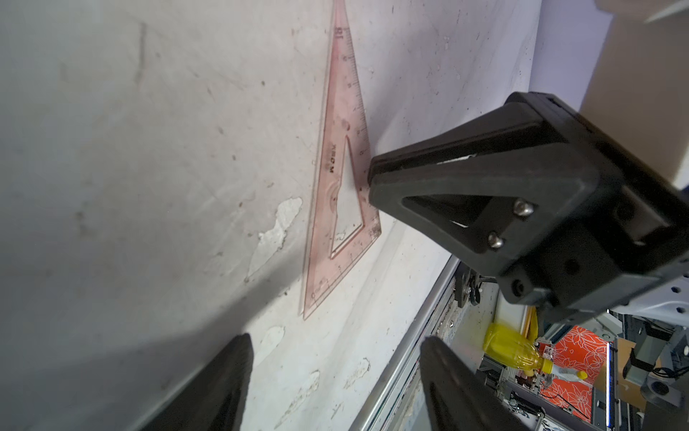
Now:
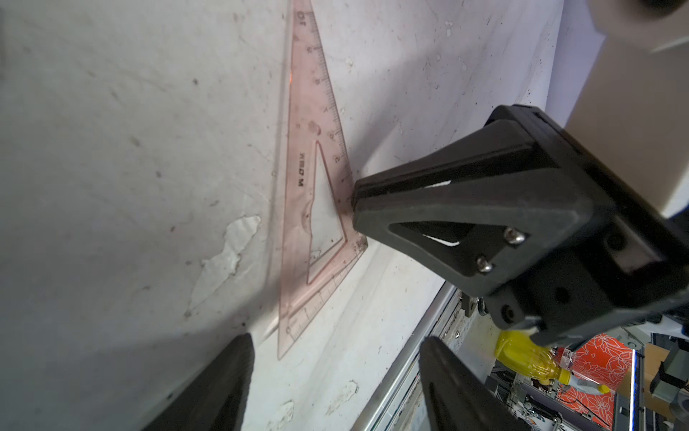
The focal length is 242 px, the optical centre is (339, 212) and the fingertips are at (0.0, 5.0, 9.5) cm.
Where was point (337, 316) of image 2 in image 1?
[355, 295]
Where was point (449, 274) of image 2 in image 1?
[461, 252]
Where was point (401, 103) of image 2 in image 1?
[409, 106]
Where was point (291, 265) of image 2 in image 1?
[320, 241]
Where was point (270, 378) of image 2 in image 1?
[302, 345]
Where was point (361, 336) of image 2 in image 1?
[373, 316]
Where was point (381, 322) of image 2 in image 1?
[390, 305]
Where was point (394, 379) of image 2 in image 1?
[398, 362]
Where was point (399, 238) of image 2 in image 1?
[412, 213]
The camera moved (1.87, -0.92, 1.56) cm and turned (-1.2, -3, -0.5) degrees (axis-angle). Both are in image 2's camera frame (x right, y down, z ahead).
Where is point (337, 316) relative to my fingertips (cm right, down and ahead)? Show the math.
In image 1: (355, 295)
Lens distortion: small
Without the rotation = (355, 295) rotated by (1.2, 3, 0.5) degrees = (367, 290)
Parallax in x = 367 - 337 = 30 px
Pixels from centre = 367 - 339 = 28 px
Depth = (focal length * move right - pixels from centre * move ahead) / parallax = (242 * 1.87 - 28 * 1.56) / 30 = (452.54 - 43.68) / 30 = 408.86 / 30 = 13.6 cm
Right of the camera: about -0.1 cm
Down from the camera: about 5.5 cm
From the fingertips = (right, down, depth) - fingertips = (-0.1, 5.5, 13.6) - (0.0, 5.0, 9.5) = (-0.1, 0.5, 4.1) cm
Is that point where the fingertips would close? no
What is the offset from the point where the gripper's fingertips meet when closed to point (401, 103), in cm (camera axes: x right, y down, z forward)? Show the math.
In image 1: (409, 106)
Lens distortion: small
Without the rotation = (409, 106) rotated by (1.2, 3, 0.5) degrees = (425, 99)
Parallax in x = 425 - 401 = 24 px
Pixels from centre = 425 - 339 = 86 px
Depth = (focal length * move right - pixels from centre * move ahead) / parallax = (242 * 1.87 - 86 * 1.56) / 24 = (452.54 - 134.16) / 24 = 318.38 / 24 = 13.3 cm
Right of the camera: about 3.4 cm
Down from the camera: about -5.6 cm
From the fingertips = (right, down, depth) - fingertips = (3.4, -5.6, 13.3) - (0.0, 5.0, 9.5) = (3.4, -10.6, 3.8) cm
Is that point where the fingertips would close? no
